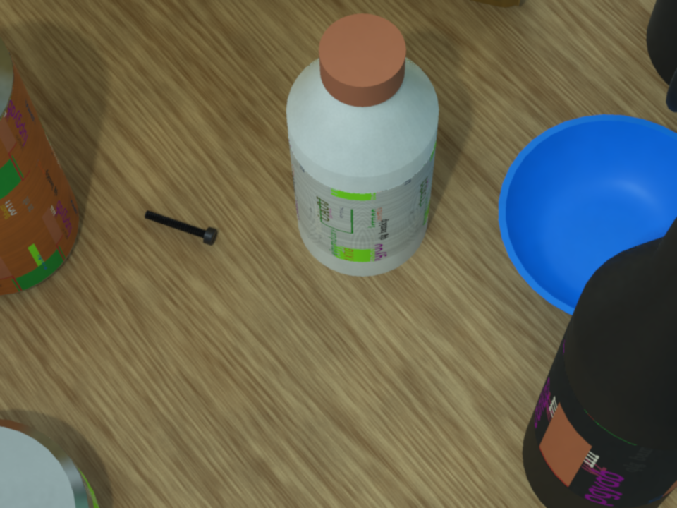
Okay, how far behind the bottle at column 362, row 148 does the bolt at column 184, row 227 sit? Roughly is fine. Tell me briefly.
Around 94 mm deeper.
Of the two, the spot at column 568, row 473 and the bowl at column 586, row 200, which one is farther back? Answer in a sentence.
The bowl at column 586, row 200 is further.
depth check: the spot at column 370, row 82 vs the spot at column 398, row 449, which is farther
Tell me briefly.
the spot at column 398, row 449
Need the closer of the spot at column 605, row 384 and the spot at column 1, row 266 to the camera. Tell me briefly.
Going with the spot at column 605, row 384.
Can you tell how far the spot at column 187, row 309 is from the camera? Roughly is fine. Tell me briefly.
Somewhere near 535 mm.
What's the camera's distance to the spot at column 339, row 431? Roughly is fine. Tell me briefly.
Roughly 511 mm.
